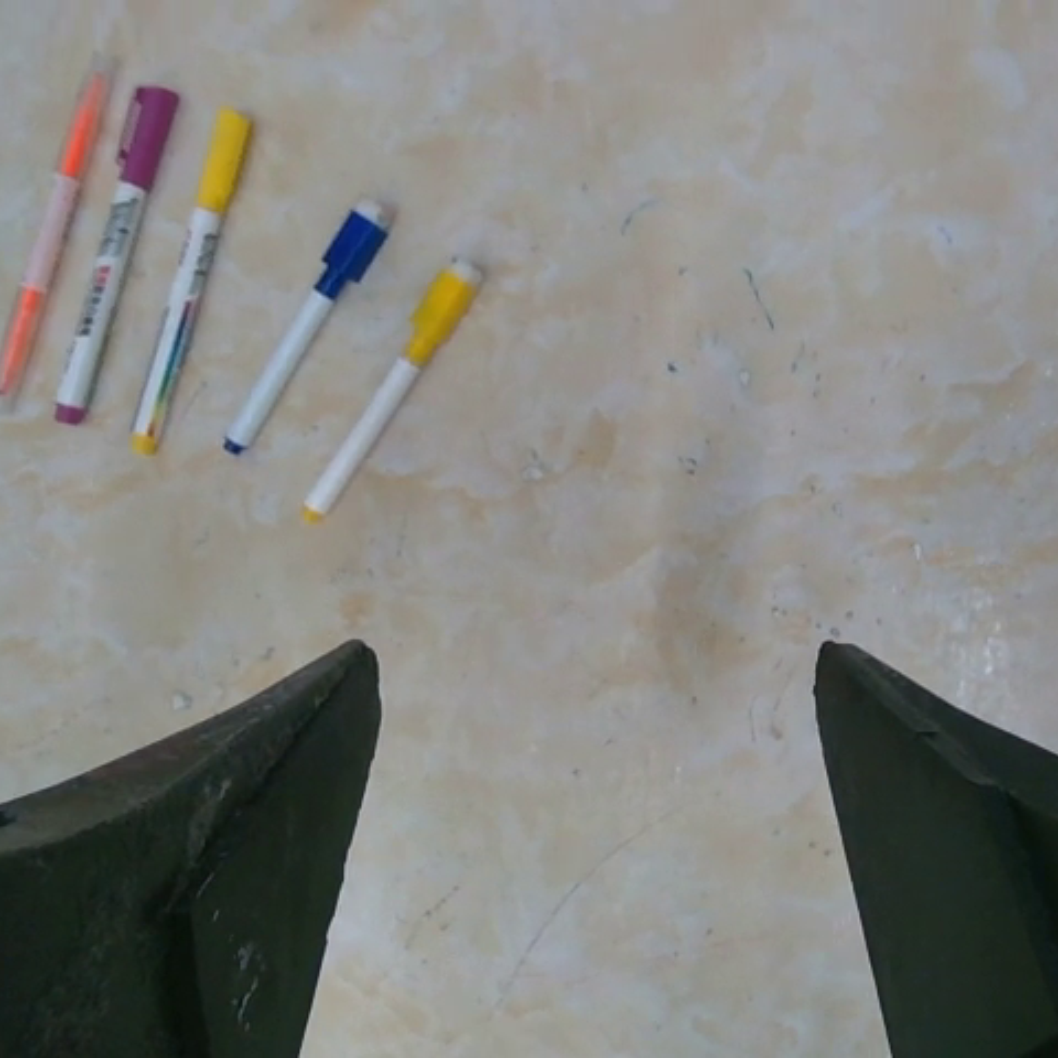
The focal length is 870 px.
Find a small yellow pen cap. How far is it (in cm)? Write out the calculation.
Pixel: (452, 292)
Endpoints: (408, 359), (471, 265)
Span in pixels = √((471 − 408)² + (359 − 265)²) = 113 px
Real span ≈ 4.1 cm
Depth = focal length × real span ÷ span in pixels = 870 × 4.1 ÷ 113 = 31.6 cm
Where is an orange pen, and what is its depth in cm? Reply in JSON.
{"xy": [20, 331], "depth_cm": 35.3}
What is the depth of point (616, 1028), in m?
0.308
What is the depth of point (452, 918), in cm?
32.0
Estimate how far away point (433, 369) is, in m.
0.327
